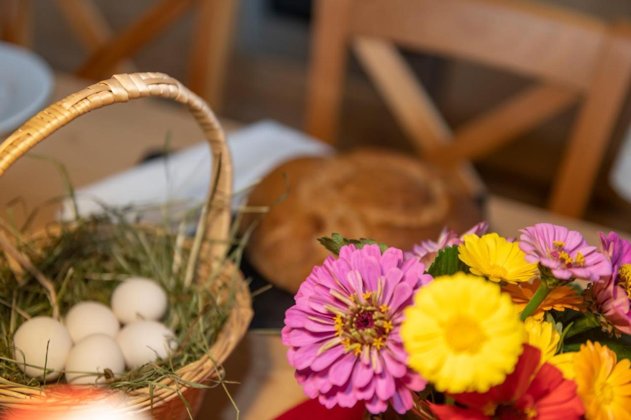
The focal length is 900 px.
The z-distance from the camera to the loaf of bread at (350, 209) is 37.8 inches.
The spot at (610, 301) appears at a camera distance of 21.3 inches.
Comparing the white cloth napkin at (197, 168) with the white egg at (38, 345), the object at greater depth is the white cloth napkin.
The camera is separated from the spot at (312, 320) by 21.5 inches.
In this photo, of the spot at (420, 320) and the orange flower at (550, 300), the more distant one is the orange flower at (550, 300).
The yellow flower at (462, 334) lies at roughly 19.2 inches from the camera.
